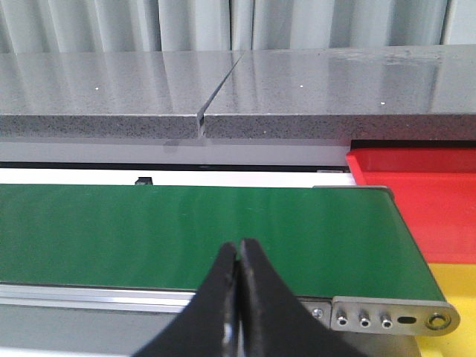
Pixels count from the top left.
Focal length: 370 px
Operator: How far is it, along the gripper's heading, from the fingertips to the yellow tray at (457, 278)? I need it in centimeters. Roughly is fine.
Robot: 18 centimeters
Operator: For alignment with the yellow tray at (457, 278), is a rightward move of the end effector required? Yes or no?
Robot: yes
